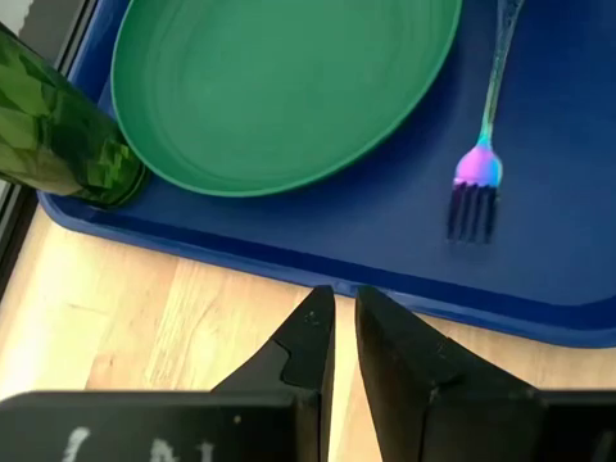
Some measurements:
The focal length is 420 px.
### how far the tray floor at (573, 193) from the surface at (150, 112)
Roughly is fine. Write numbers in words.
two hundred eighty-five millimetres

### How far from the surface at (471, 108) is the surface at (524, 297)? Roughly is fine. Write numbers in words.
one hundred seventeen millimetres

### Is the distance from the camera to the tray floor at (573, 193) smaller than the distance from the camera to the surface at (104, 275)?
yes

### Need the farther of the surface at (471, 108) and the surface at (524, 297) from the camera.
the surface at (471, 108)

